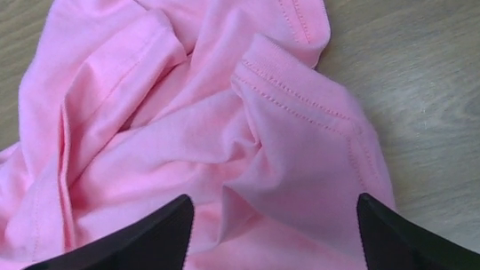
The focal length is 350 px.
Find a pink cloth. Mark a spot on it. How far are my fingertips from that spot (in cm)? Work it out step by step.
Where the fingertips would meet: at (272, 202), depth ~ 14.9 cm
Pink cloth: at (171, 83), depth ~ 19.5 cm
Ahead = object depth - fingertip depth = 19.5 - 14.9 = 4.6 cm
Right of the fingertips ~ -5.9 cm
Down from the fingertips ~ -6.0 cm
Straight-line distance = sqrt(ahead**2 + right**2 + down**2) = sqrt(4.6**2 + (-5.9)**2 + (-6.0)**2) = 9.6 cm
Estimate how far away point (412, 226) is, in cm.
10.5
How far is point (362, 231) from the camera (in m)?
0.14
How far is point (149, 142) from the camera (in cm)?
17.9
